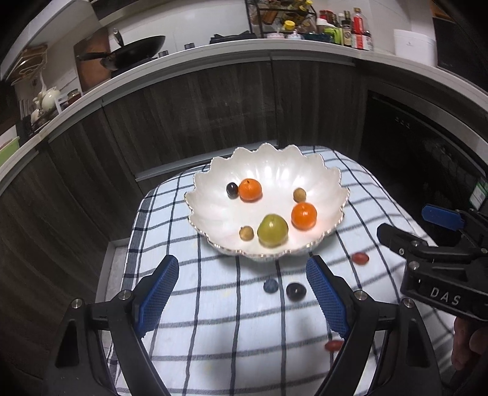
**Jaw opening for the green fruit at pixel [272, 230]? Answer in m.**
I'd put it at 0.047 m.

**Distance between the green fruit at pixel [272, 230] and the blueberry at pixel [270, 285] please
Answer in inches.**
approx 3.2 in

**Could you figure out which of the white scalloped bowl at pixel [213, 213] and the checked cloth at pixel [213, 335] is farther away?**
The more distant is the white scalloped bowl.

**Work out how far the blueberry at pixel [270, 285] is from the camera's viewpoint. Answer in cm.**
About 24.4 cm from the camera.

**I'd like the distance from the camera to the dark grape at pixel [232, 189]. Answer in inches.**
Looks like 14.8 in.

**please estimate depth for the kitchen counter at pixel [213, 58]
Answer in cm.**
43.5 cm, roughly.

